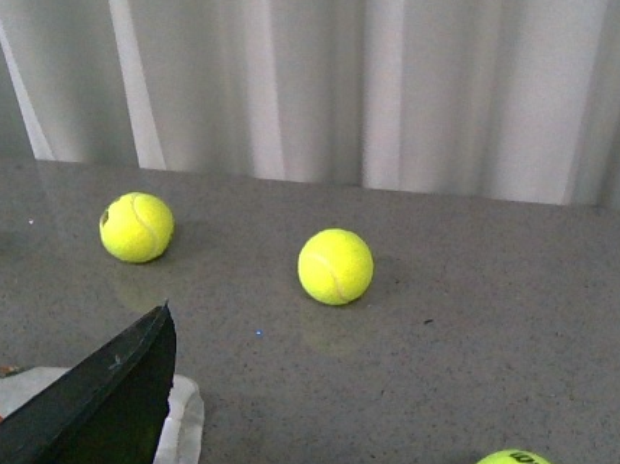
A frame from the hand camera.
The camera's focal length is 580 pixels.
Depth reading at point (496, 177) in millimetres?
689
Depth reading at point (84, 114) in millimetres?
756
Depth reading at point (252, 404) in millimetres?
443
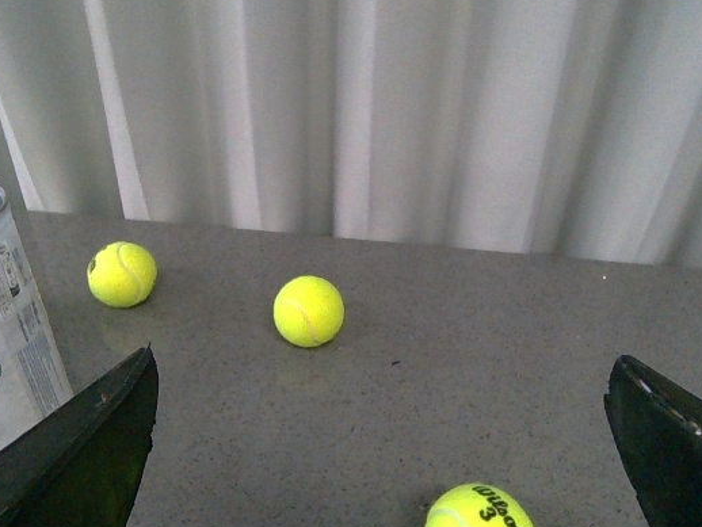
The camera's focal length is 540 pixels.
Depth reading at point (400, 473) in millimetres?
412
Depth reading at point (289, 329) in millimetres?
505
Depth reading at point (483, 325) in millimetres?
568
